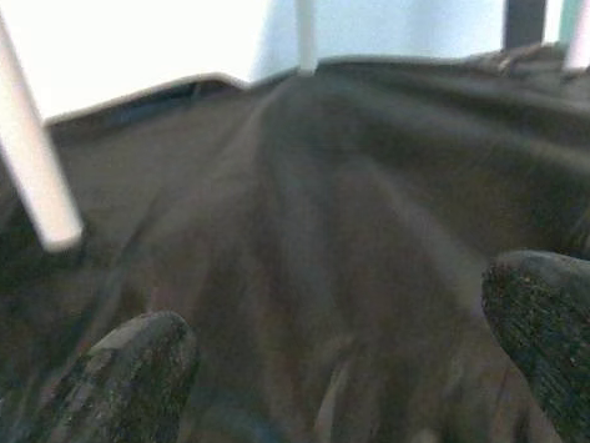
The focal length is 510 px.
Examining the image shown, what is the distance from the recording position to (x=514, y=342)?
91mm

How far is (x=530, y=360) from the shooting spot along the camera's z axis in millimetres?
85

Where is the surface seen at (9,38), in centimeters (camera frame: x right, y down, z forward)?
(-11.9, -7.6, 21.2)

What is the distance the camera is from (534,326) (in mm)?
84

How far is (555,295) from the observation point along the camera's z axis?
0.262ft

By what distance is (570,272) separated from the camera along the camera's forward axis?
81 mm

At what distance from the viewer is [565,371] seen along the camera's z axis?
7.6 cm

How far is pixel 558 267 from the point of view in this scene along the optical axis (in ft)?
0.273

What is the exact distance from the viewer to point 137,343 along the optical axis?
79 millimetres

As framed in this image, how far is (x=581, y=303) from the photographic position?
75 mm
